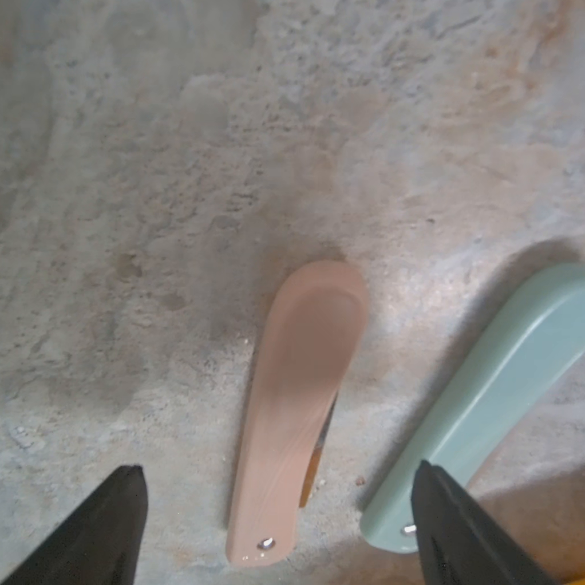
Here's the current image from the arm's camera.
<question>How far does the camera sit from the teal knife, in mm? No need to be exact. Reply in plain English.</question>
<answer>The camera is separated from the teal knife by 101 mm.</answer>
<question>To center the gripper on the teal knife, go left or right? Reply in plain English.</question>
<answer>Relative to the end effector, the teal knife falls on the right.</answer>
<question>quick one: wrist camera frame, up or down for the fingers to point at the teal knife
Reply in plain English.</question>
<answer>To point straight at the teal knife, the robot's hand shifts in its camera picture up.</answer>
